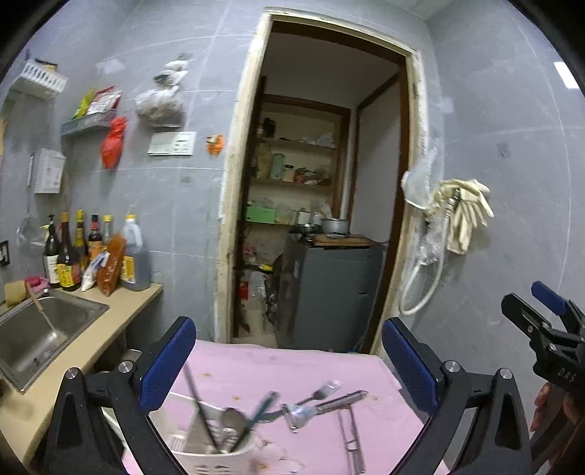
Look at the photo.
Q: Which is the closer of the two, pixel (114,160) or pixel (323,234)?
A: pixel (114,160)
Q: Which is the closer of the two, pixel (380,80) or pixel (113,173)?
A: pixel (113,173)
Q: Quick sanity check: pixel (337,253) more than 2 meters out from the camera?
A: No
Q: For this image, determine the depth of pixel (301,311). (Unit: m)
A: 1.192
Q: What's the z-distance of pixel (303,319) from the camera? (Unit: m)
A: 1.205
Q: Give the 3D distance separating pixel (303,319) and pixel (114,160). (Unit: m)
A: 1.166
